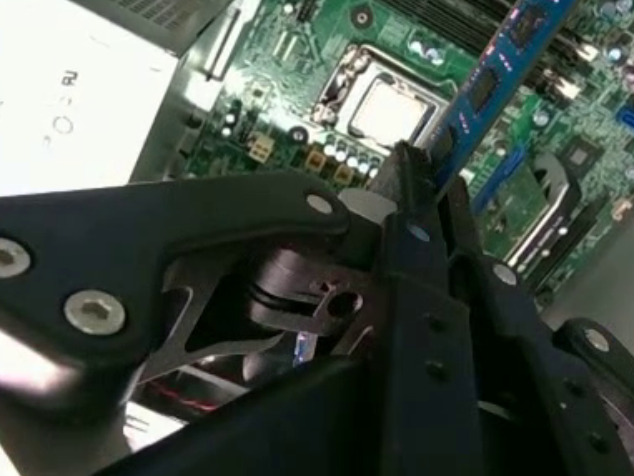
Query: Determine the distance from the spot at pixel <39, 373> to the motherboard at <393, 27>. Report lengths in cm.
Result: 30.4
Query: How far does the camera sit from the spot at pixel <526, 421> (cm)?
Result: 9.1
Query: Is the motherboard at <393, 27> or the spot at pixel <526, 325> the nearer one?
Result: spot at pixel <526, 325>
